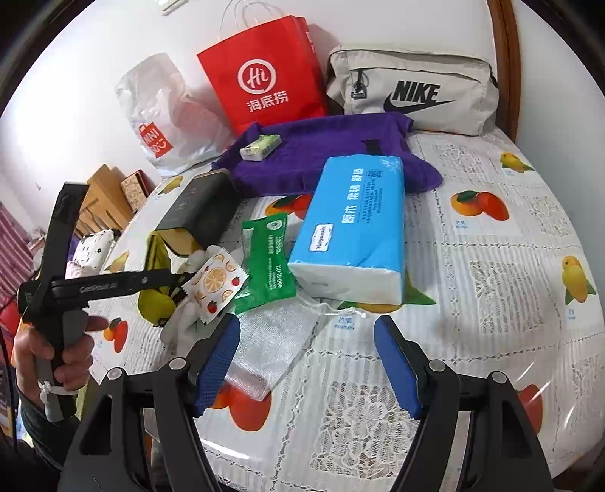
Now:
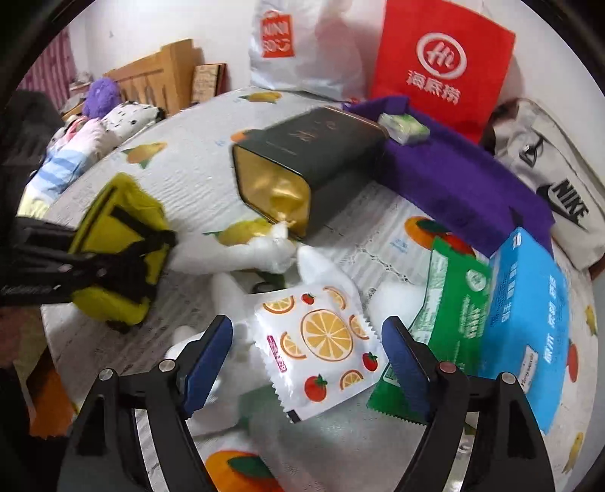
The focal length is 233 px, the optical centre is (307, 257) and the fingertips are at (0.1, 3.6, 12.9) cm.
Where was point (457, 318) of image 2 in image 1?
[266, 248]
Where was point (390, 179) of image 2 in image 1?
[250, 192]
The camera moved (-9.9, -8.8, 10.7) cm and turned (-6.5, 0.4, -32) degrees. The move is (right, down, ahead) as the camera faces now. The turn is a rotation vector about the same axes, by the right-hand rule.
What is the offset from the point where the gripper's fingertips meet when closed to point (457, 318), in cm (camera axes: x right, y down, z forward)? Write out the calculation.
In image 1: (266, 248)
Lens distortion: too large to triangulate
Depth by eye ≈ 11.2 cm
Right of the camera ≈ 8.7 cm
Down from the camera ≈ 3.5 cm
From the fingertips = (right, down, depth) − fingertips = (8.7, 3.5, 11.2) − (0.1, 3.6, 12.9) = (8.6, -0.1, -1.7) cm
If I closed now, would that point be between the fingertips? no
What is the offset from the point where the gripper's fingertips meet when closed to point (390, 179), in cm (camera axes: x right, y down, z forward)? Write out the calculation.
In image 1: (250, 192)
Lens distortion: too large to triangulate
Depth by eye ≈ 21.9 cm
Right of the camera ≈ 8.6 cm
Down from the camera ≈ -8.0 cm
From the fingertips = (right, down, depth) − fingertips = (8.6, -8.0, 21.9) − (0.1, 3.6, 12.9) = (8.5, -11.6, 9.0) cm
If I closed now, would that point be between the fingertips? no
